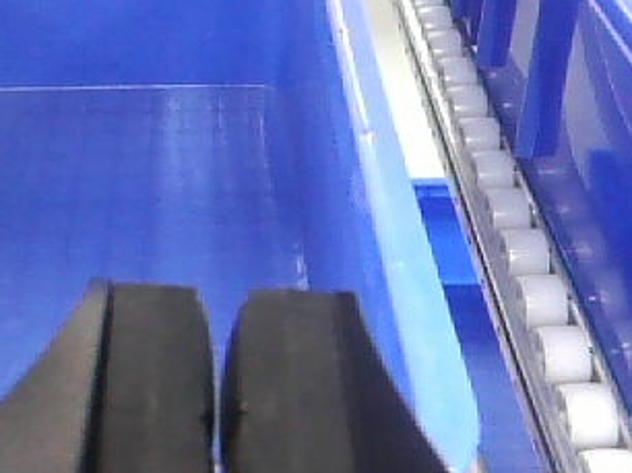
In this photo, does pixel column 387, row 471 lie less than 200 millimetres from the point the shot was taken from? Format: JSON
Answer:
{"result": true}
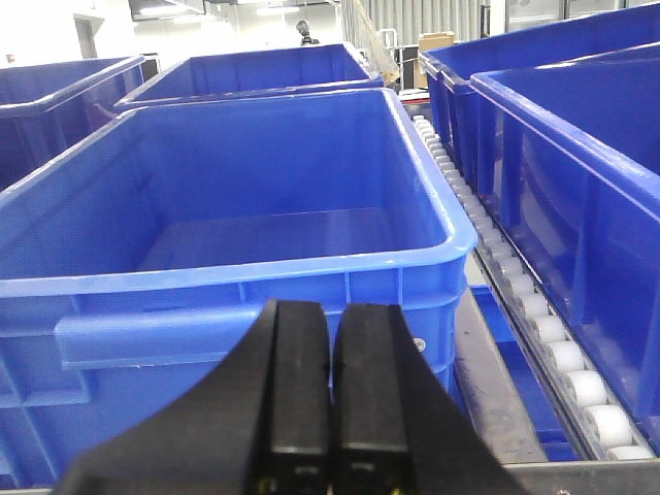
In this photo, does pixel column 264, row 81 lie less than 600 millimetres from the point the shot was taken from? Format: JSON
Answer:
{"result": false}
